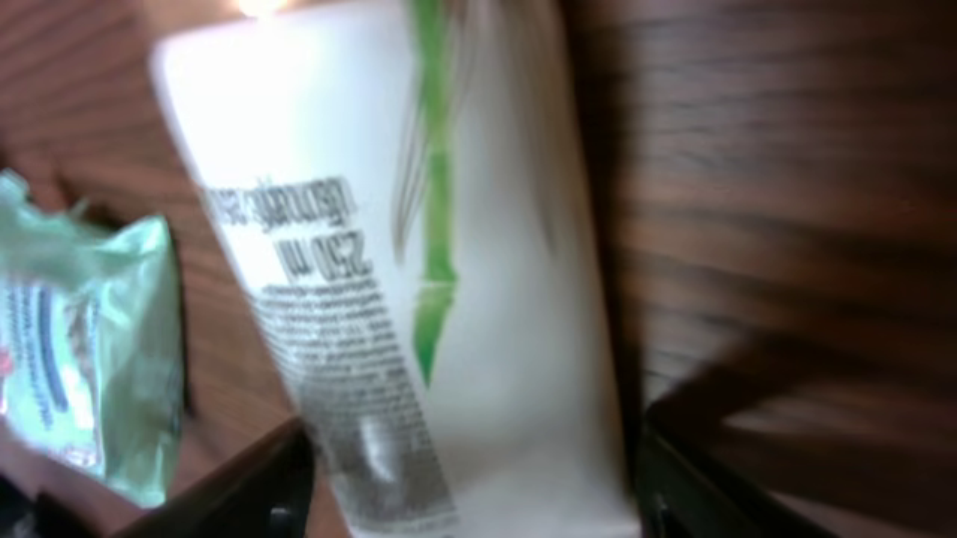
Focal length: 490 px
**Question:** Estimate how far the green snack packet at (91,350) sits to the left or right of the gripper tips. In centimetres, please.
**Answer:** Looks like 12.8cm left.

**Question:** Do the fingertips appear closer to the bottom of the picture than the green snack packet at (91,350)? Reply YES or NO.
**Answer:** YES.

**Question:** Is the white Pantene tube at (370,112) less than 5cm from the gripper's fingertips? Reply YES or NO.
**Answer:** NO

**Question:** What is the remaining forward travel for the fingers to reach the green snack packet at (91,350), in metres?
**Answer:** Looks like 0.061m.

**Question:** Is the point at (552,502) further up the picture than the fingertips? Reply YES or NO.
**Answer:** NO.

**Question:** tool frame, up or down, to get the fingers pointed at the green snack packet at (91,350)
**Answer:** It's down in the gripper's frame.

